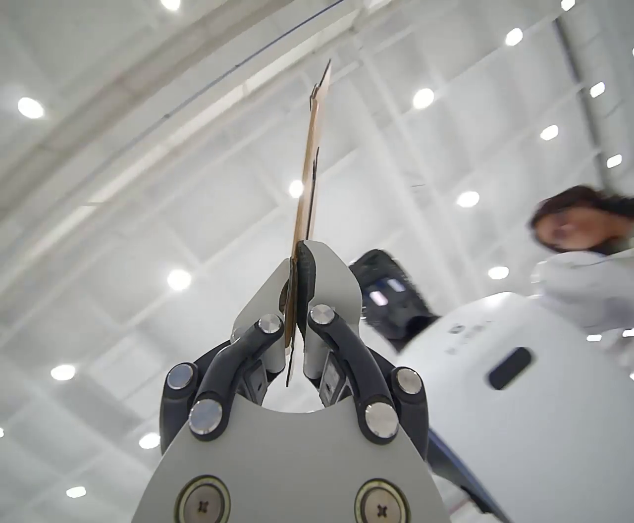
In three-dimensional space, how far apart are pixel (104, 9) and pixel (424, 68), in feet? -> 12.4 feet.
Which sits further from the lens, pixel (50, 184) or pixel (104, 9)? -> Pixel (50, 184).
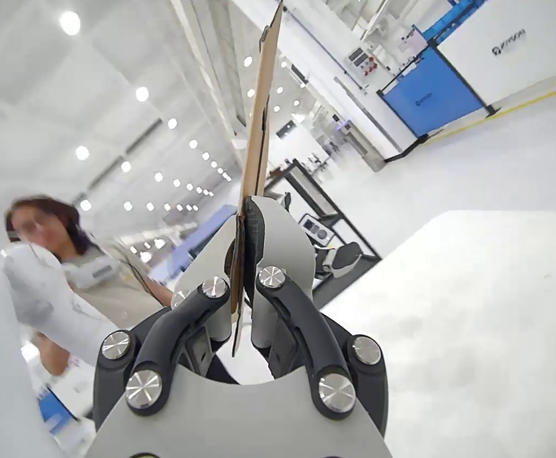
In three-dimensional space, how far apart are pixel (415, 132) and pixel (132, 60), in feet? -> 13.6 feet.
Which sits further from the lens, pixel (404, 292) or pixel (185, 305)? -> Pixel (404, 292).
